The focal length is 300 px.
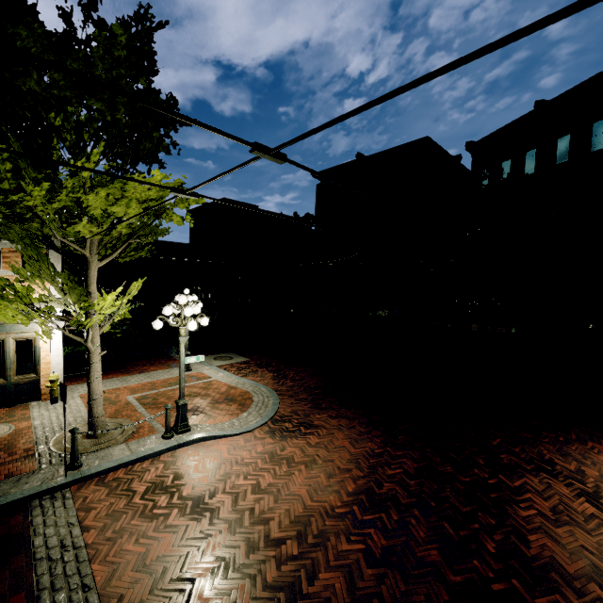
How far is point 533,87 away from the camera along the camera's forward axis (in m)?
68.5

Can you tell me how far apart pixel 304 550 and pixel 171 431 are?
195 inches

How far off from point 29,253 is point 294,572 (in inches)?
312

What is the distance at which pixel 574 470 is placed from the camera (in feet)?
23.7

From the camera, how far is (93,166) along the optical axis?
18.2 ft

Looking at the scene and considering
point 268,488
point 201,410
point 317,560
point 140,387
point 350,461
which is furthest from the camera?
point 140,387

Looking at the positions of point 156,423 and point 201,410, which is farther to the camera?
point 201,410

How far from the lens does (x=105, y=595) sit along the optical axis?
4027mm

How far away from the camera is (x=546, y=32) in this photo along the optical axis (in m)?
64.0

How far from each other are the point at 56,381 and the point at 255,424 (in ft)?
21.7

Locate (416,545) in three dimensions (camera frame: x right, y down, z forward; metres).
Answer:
(1.91, 4.03, 4.98)

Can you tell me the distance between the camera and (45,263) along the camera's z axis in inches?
255

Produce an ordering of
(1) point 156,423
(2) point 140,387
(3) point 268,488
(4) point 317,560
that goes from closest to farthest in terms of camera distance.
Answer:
(4) point 317,560 < (3) point 268,488 < (1) point 156,423 < (2) point 140,387

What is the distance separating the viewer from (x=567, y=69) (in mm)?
63750

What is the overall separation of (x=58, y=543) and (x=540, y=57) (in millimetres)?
100944

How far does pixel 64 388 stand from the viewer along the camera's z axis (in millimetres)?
5945

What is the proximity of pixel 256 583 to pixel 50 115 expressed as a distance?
8.27 meters

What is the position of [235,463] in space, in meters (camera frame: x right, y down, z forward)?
(-1.56, 3.79, 7.07)

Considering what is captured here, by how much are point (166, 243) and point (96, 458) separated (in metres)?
42.5

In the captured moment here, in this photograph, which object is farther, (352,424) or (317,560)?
(352,424)

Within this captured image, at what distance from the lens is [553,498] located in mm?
6219

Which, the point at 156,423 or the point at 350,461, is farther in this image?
the point at 156,423

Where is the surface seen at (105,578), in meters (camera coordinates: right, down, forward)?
(-2.78, 3.91, 4.27)
